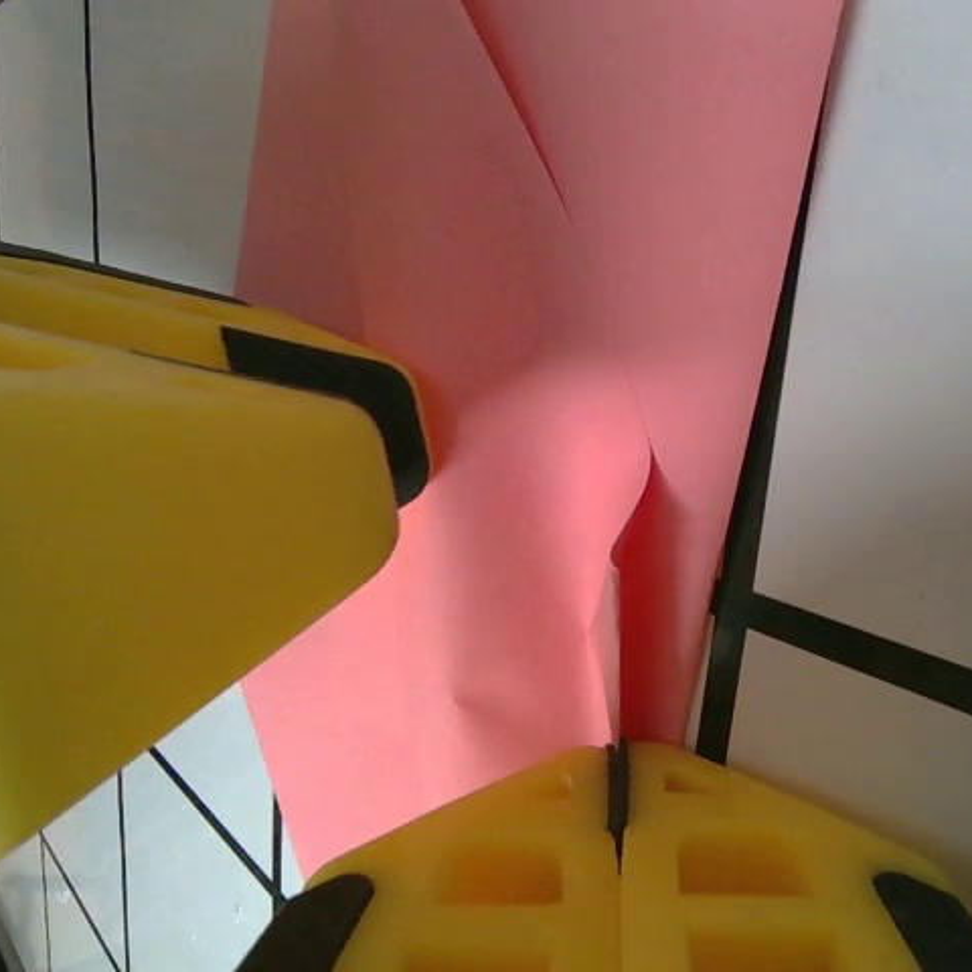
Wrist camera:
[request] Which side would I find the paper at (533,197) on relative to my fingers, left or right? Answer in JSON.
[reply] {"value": "left"}
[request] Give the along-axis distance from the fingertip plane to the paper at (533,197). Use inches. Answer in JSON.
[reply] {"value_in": 1.2}
